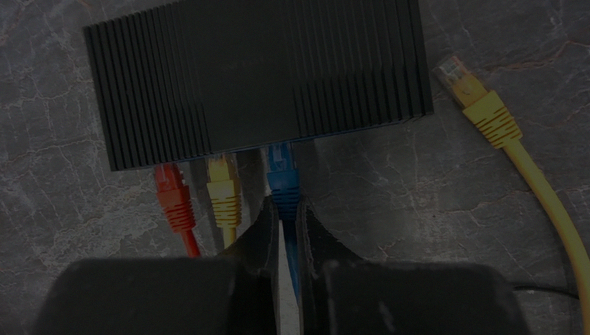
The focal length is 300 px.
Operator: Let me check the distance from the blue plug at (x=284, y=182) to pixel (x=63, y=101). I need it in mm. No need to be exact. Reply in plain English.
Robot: About 152 mm, straight-line.
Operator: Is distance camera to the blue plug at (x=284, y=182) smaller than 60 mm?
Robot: Nope.
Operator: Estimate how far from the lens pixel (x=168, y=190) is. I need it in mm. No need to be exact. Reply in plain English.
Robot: Around 138 mm.
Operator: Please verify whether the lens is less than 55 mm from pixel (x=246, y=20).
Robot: Nope.
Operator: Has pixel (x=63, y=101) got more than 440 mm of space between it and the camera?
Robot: Nope.
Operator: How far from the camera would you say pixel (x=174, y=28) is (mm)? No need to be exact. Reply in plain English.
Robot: That's 116 mm.
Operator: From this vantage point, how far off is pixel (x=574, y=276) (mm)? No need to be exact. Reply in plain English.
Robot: About 130 mm from the camera.
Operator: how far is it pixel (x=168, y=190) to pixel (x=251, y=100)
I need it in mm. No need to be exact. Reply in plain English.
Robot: Approximately 59 mm.
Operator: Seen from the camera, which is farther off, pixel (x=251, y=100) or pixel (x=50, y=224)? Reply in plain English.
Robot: That would be pixel (x=50, y=224).
